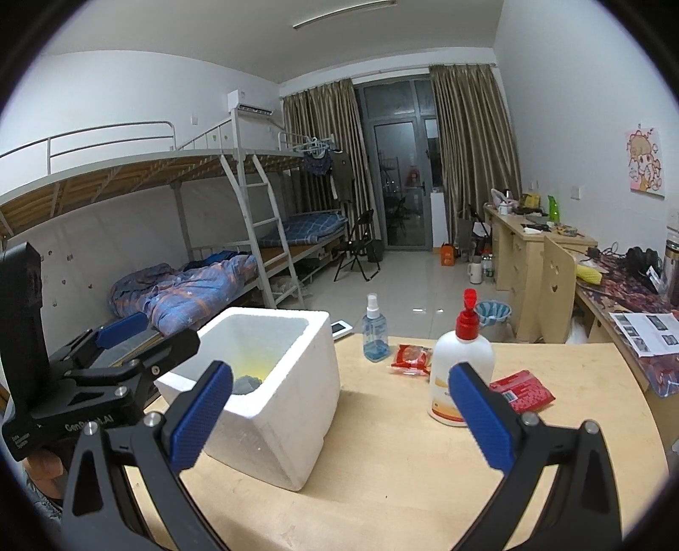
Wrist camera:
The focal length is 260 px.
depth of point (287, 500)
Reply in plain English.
The estimated depth of point (287, 500) from the camera is 0.23 metres.
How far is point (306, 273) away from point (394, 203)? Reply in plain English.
Straight-line distance, point (306, 273) to point (394, 203): 1.70 metres.
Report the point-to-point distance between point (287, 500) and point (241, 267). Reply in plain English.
The straight-line distance between point (287, 500) and point (241, 267) is 1.63 metres.
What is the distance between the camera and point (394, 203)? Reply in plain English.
Point (394, 203) sits 3.63 metres from the camera.
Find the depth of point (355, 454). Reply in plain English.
The distance between the lens and point (355, 454) is 0.29 metres.
